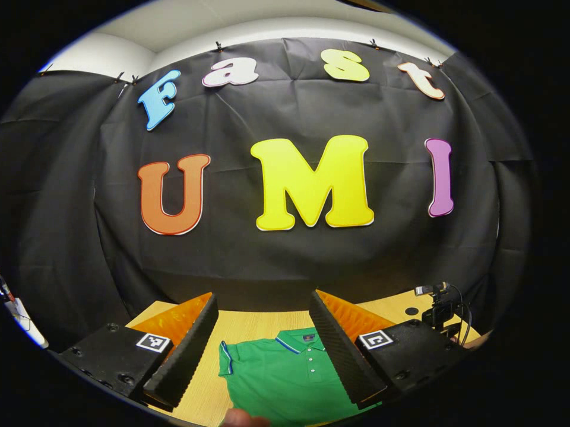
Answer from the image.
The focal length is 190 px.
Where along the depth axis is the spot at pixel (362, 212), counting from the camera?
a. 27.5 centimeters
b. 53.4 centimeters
b.
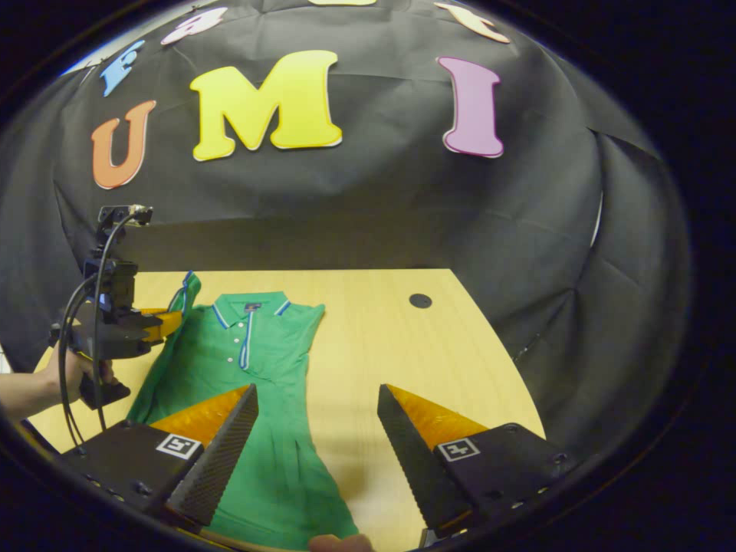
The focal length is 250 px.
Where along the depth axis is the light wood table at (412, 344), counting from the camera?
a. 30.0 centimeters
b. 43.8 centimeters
b.
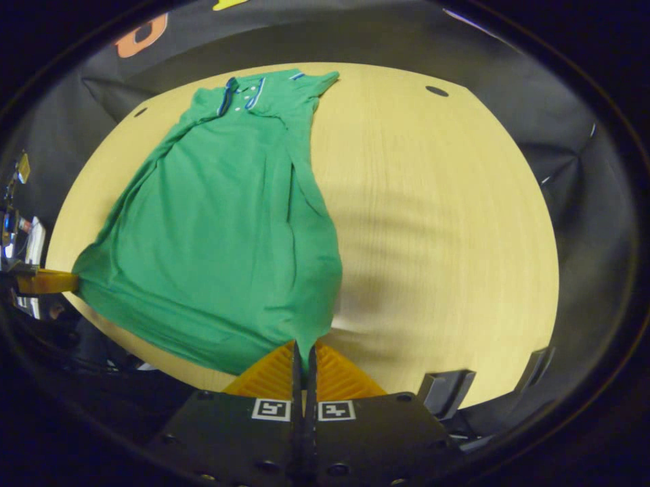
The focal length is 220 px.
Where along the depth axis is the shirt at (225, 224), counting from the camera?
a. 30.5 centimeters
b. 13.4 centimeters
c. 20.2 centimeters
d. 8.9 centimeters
c.
